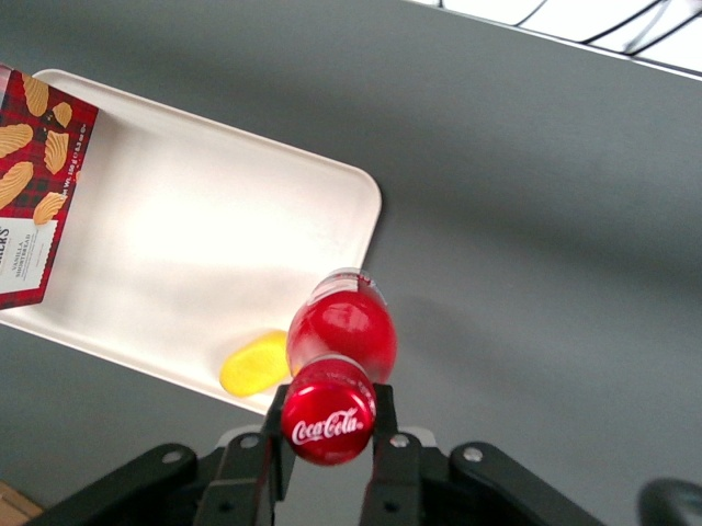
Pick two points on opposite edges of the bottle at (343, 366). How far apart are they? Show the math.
True size ~ 4.5 cm
Edge pixels: (288, 363), (391, 370)
Size in pixels = sqrt((391 - 288)**2 + (370 - 363)**2) = 103 px
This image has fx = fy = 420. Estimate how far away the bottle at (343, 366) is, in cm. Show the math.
Depth = focal length * true size / size in pixels = 420 * 4.5 / 103 = 18.3 cm
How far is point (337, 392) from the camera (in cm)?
11.9
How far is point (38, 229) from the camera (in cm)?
40.5
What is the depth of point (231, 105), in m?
0.42
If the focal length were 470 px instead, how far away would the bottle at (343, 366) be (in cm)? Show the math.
Depth = focal length * true size / size in pixels = 470 * 4.5 / 103 = 20.5 cm
